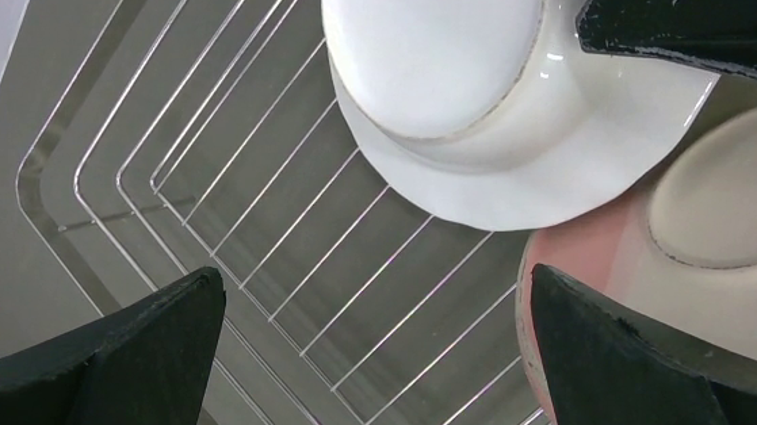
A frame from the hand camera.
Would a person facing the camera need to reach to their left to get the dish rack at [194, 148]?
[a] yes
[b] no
b

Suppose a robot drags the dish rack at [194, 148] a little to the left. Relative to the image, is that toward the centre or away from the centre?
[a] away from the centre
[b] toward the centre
a

